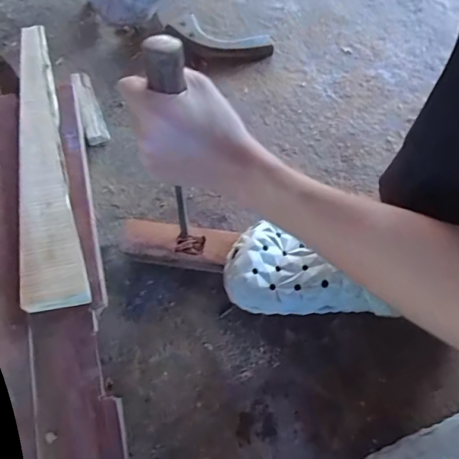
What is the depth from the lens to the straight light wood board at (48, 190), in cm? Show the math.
Edges: (41, 25), (52, 310)
True size across the view ≈ 31.6 cm
Apparent size = √((52 - 41)² + (310 - 25)²) = 285 px
Focal length ≈ 400 px
Depth = focal length · true size / apparent size = 400 · 31.6 / 285 = 44.4 cm
